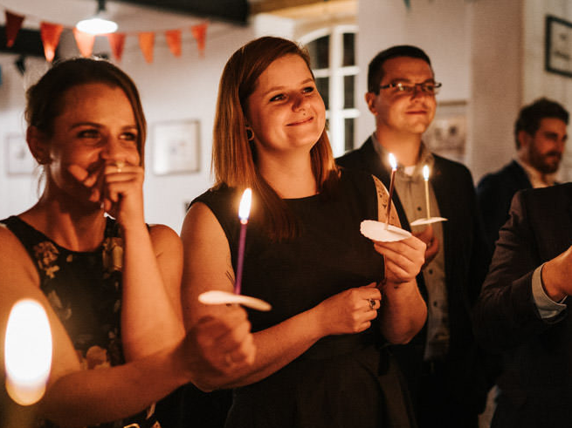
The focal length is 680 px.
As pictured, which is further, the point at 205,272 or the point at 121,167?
the point at 205,272

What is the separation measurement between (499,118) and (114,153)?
4.37m

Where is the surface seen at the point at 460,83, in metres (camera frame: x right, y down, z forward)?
(1.41, -1.05, 5.50)

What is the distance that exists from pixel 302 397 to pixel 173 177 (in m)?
7.27

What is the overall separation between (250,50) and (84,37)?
5.06 meters

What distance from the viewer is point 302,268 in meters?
1.62

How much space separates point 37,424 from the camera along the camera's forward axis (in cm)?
117

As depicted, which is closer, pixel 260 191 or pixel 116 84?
pixel 116 84

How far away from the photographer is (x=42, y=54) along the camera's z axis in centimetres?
1008

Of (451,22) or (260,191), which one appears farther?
(451,22)

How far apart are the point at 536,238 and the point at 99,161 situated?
111 cm

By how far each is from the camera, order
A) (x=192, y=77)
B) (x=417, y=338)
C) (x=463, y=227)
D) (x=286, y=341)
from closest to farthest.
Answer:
(x=286, y=341), (x=417, y=338), (x=463, y=227), (x=192, y=77)

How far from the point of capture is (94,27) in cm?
587

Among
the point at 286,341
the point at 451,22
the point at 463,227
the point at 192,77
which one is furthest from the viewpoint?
the point at 192,77

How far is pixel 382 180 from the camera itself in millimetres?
2533

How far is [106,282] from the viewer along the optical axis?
1290mm

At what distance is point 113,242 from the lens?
52.8 inches

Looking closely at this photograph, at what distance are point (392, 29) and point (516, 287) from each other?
456 cm

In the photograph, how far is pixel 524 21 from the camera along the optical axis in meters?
5.00

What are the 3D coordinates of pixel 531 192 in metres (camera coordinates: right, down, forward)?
(0.65, -0.06, 1.80)

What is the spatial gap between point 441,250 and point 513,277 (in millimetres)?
779

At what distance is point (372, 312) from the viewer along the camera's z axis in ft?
4.87

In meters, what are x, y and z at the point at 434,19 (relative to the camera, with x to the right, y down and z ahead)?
(1.21, -1.58, 5.59)
